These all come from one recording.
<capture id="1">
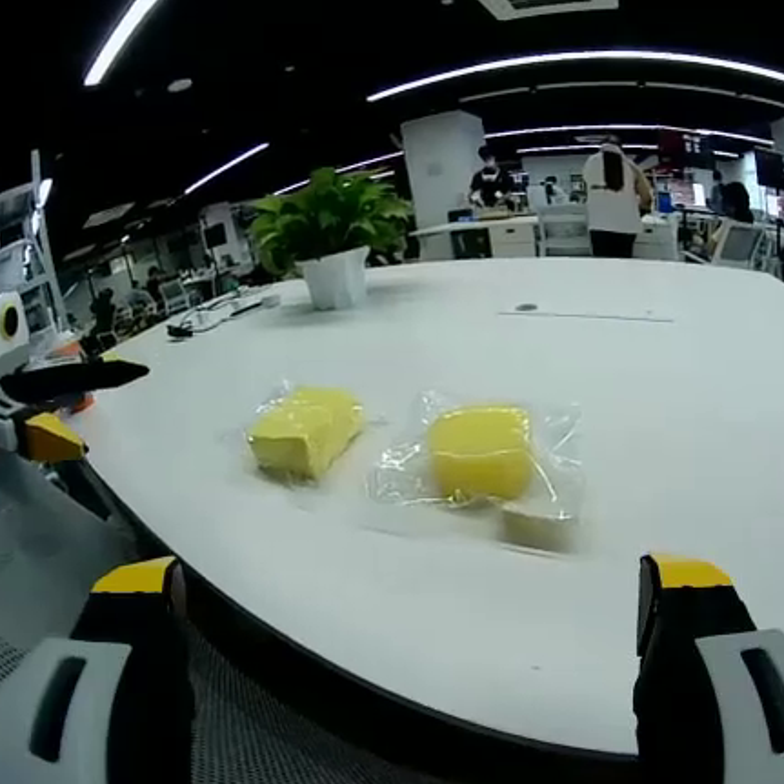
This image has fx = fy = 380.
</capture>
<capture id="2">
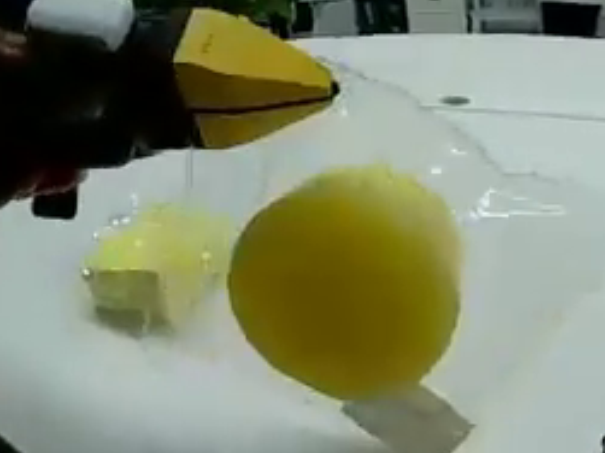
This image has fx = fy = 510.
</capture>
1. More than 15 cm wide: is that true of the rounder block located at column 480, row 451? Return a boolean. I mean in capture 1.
false
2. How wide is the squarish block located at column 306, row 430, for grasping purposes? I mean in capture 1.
The squarish block located at column 306, row 430 measures 10.4 cm across.
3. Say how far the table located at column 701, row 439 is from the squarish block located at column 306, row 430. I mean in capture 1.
The segment joining the table located at column 701, row 439 and the squarish block located at column 306, row 430 has a length of 33.5 cm.
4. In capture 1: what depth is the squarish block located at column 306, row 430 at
Relative to the camera, the squarish block located at column 306, row 430 sits at a depth of 30.7 cm.
